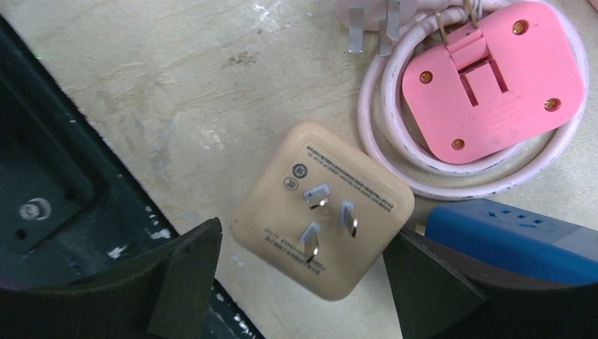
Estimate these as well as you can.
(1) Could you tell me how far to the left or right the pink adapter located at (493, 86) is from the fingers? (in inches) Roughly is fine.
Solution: Right 3in
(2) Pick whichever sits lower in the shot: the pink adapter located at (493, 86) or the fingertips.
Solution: The fingertips
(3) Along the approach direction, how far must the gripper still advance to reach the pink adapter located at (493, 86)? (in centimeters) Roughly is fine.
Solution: 4cm
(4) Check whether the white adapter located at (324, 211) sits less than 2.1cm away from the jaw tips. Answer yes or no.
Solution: No
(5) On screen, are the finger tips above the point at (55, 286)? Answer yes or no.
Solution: Yes
